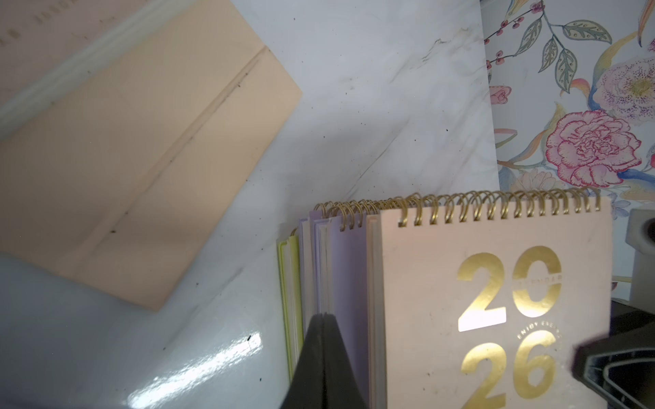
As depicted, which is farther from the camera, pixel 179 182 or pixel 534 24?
pixel 534 24

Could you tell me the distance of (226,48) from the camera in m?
0.133

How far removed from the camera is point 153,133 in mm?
108

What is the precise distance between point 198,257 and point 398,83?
0.262m

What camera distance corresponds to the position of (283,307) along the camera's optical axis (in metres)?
0.150

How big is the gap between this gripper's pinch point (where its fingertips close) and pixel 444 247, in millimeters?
63

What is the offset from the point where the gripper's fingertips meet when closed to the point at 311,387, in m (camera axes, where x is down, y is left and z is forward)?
(-0.004, 0.004, -0.034)

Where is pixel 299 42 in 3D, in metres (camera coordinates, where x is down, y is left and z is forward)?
(-0.112, 0.019, 0.175)

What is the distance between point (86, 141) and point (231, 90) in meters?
0.070

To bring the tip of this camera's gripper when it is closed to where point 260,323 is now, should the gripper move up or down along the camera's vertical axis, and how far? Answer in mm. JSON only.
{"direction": "down", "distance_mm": 20}

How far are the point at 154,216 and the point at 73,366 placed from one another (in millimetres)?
59

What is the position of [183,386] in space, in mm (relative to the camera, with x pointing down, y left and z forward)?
(85, 68, 111)

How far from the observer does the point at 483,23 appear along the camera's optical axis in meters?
0.615

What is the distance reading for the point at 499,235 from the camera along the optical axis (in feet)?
0.367

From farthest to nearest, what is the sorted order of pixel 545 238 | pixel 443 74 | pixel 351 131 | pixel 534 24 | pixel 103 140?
pixel 534 24 > pixel 443 74 > pixel 351 131 > pixel 545 238 > pixel 103 140

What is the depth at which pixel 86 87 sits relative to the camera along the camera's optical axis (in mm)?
94

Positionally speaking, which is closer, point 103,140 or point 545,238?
point 103,140

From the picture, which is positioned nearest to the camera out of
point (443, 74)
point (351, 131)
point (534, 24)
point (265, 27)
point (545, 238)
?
point (545, 238)

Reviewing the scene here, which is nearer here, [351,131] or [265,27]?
[265,27]

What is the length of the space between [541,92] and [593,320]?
624 millimetres

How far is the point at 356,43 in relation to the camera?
0.721ft

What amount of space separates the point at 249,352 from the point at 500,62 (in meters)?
0.798

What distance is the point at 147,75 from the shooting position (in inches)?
4.24

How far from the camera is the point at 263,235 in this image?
0.472ft

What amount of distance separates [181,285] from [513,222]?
16.7 cm

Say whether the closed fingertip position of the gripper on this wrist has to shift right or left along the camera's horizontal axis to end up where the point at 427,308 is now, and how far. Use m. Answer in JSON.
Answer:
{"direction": "right", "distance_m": 0.047}

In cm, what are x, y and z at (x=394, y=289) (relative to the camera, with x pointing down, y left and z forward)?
(3.6, -3.0, 9.9)
